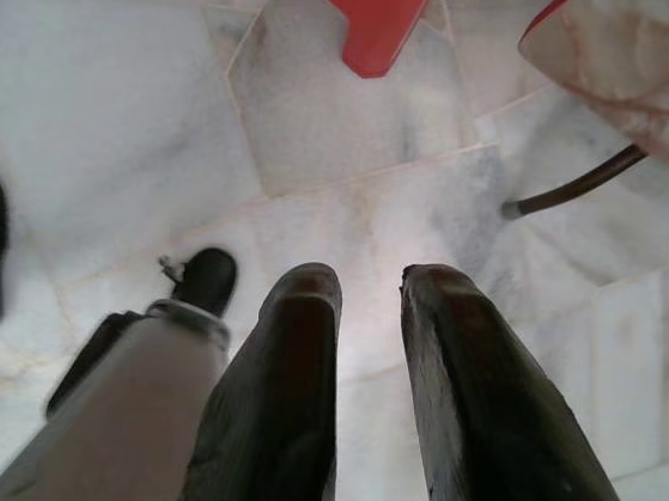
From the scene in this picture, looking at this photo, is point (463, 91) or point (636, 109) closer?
point (636, 109)

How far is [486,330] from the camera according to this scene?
6.9 centimetres

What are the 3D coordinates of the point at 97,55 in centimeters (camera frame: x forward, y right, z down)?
(59.5, -29.3, -24.2)

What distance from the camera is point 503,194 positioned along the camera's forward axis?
0.709 m

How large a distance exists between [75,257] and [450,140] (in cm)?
52.6

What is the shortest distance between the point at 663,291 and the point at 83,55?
931 millimetres

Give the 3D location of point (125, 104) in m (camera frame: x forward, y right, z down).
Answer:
(0.605, -0.263, -0.184)

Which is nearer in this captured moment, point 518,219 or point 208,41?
point 208,41

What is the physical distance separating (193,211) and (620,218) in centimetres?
65.3

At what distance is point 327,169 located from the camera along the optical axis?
25.94 inches

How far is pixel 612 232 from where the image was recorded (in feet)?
2.480

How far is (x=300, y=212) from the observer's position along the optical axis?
65.7 cm

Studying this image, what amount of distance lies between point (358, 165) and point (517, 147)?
0.244 meters

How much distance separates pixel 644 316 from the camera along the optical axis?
2.565 feet

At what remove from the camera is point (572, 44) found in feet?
1.297

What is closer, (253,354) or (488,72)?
(253,354)

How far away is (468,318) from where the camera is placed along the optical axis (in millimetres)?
71

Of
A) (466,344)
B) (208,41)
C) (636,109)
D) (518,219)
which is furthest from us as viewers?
(518,219)

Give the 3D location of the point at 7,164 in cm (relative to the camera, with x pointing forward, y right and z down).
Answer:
(59.0, -39.9, -10.5)

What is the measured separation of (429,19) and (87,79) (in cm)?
45.9

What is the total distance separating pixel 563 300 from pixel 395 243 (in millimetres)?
290

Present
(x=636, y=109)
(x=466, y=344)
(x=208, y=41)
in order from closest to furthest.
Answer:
(x=466, y=344)
(x=636, y=109)
(x=208, y=41)

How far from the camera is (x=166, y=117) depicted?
61.5 centimetres
